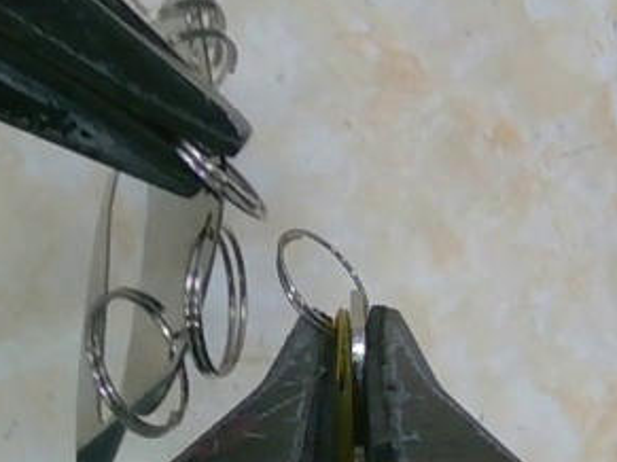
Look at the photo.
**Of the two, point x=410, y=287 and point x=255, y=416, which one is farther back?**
point x=410, y=287

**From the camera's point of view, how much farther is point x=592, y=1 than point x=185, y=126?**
23.3 cm

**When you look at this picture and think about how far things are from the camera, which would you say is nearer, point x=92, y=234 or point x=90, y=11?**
point x=90, y=11

